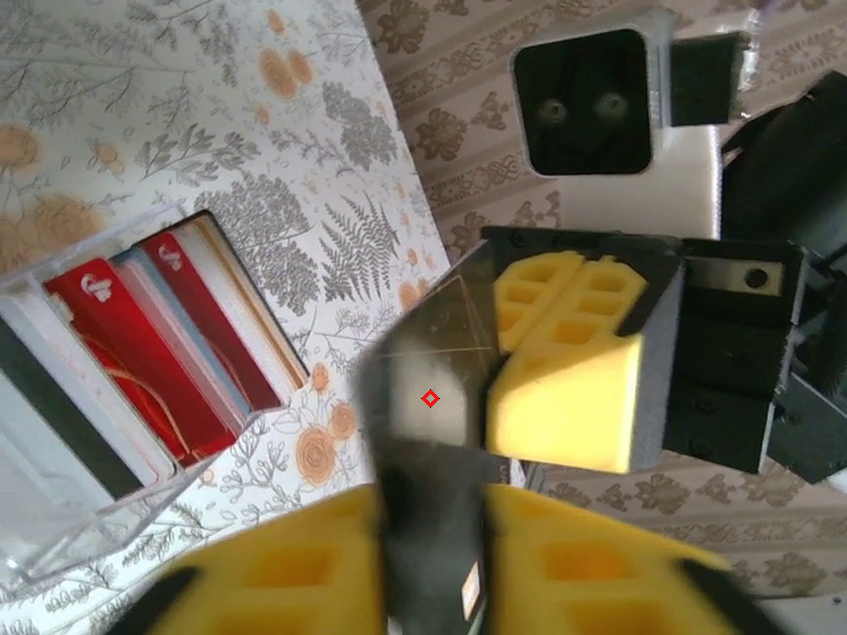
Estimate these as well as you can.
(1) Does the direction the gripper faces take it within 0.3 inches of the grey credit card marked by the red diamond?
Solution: no
